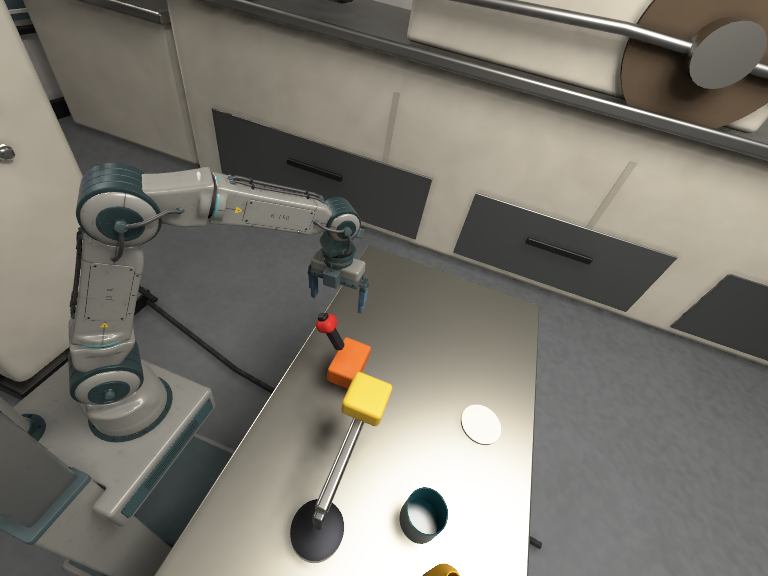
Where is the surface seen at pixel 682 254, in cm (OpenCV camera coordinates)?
(183.8, -20.6, 227.6)

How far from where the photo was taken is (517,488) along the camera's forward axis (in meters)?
0.91

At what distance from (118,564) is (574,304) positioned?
2813 mm

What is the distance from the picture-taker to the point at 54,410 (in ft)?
2.68

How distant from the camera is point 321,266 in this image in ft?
2.61

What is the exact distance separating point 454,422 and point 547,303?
1.99 metres

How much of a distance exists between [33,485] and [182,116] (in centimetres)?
302.7

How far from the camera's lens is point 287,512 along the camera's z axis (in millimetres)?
792

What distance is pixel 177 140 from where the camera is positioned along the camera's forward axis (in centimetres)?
307.1

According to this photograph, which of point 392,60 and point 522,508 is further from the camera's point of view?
point 392,60

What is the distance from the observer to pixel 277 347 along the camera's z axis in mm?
2066

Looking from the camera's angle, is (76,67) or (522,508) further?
(76,67)

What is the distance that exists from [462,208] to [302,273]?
1.19m

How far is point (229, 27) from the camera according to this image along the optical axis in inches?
90.47

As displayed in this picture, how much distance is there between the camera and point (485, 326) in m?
1.27

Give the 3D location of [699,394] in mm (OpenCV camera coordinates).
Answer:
(1984, 670, 2325)

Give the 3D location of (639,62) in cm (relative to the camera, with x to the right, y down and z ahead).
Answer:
(118.8, -104.9, 171.9)

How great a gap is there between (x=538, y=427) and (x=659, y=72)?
1826 millimetres

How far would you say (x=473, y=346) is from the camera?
1.20 m

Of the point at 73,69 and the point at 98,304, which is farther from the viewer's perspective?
the point at 73,69

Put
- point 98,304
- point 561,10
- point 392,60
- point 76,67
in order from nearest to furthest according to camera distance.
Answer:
point 98,304, point 561,10, point 392,60, point 76,67

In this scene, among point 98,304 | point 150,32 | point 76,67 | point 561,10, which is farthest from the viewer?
point 76,67

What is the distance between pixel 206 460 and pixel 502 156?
2.19m
